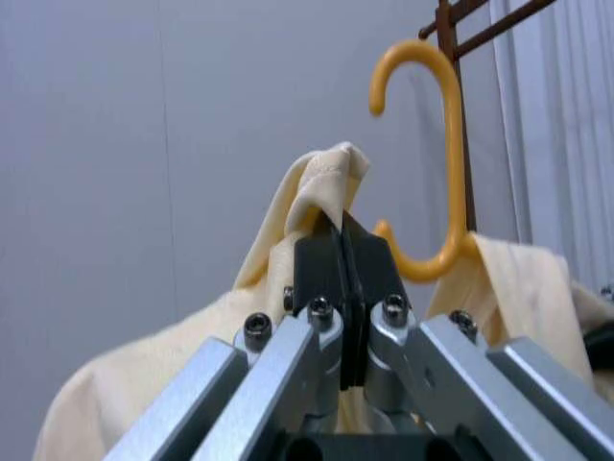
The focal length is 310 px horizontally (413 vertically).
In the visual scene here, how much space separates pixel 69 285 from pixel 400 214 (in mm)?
739

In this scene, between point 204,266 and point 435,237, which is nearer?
point 204,266

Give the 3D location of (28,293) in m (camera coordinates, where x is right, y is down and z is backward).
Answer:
(-0.448, 0.075, -0.500)

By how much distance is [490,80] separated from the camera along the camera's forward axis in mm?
1075

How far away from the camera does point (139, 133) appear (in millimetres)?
586

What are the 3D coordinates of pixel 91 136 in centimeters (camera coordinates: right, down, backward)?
(-38.0, -12.7, -55.2)

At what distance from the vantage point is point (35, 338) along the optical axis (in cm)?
50.1

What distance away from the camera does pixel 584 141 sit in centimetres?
88.1

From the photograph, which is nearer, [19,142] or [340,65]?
[19,142]

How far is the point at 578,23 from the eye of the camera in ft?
2.88

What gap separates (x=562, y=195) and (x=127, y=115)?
3.878 ft

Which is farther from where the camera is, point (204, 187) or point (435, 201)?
point (435, 201)

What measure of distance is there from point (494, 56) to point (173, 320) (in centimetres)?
120.6

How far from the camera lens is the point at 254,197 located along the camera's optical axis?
671 millimetres

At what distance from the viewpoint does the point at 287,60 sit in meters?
0.73

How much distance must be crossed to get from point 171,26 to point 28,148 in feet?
1.00

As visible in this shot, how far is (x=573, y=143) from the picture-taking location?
906mm
